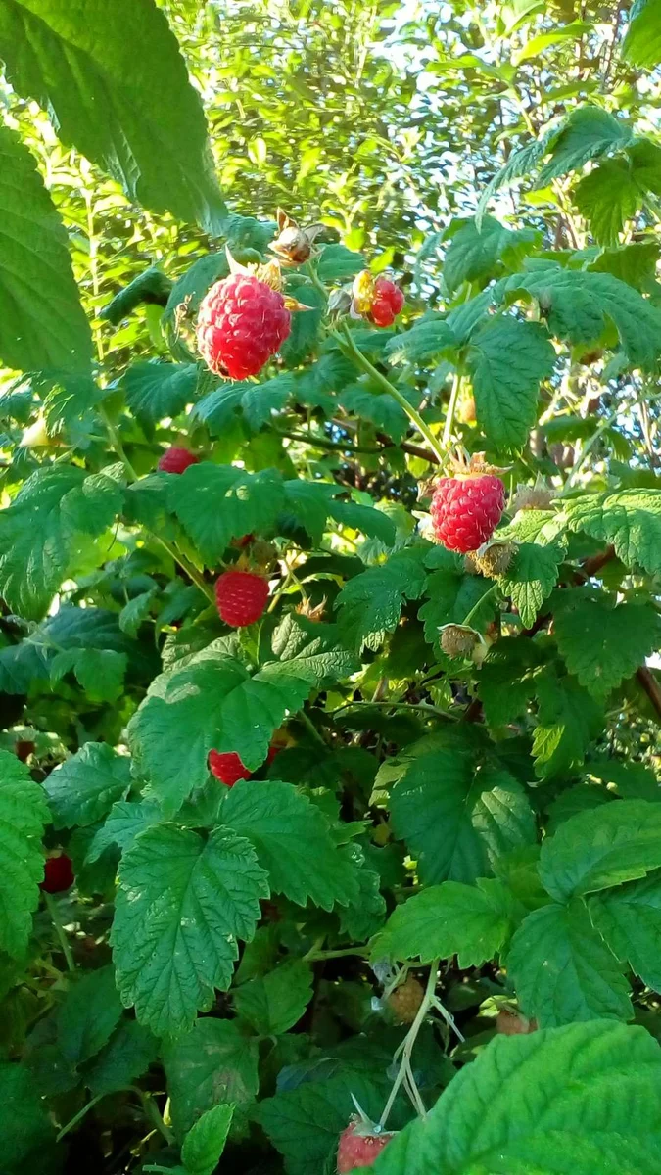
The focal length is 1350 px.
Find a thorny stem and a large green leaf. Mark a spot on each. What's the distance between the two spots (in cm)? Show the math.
Thorny stem: pixel (410, 1045), depth: about 29.5 cm
Large green leaf: pixel (218, 715), depth: about 33.9 cm
Difference across the image: about 8.2 cm
Depth difference = 33.9 - 29.5 = 4.4 cm
Straight-line distance = sqrt(difference across the image^2 + depth difference^2) = sqrt(8.2^2 + 4.4^2) = 9.3 cm
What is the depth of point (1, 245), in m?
0.178
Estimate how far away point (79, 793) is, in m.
0.373
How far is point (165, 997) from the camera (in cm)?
29.4
